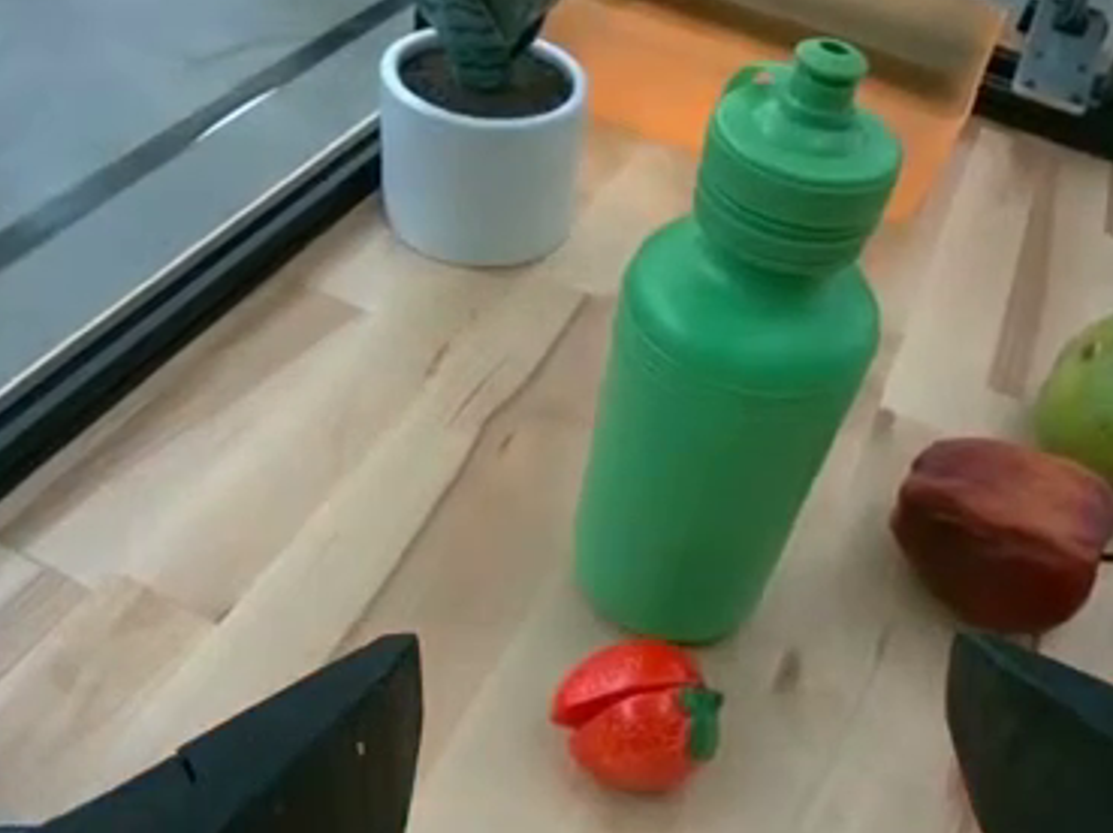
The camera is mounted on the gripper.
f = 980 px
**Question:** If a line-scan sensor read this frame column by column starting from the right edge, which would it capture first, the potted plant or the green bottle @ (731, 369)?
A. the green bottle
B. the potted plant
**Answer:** A

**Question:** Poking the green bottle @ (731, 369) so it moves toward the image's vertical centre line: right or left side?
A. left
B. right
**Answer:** B

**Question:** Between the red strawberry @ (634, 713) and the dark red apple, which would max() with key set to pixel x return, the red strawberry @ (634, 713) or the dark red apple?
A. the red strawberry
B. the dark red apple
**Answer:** B

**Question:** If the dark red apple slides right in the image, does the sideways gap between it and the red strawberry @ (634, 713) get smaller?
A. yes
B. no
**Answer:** B

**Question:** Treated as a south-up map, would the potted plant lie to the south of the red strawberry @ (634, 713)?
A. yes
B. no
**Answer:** A

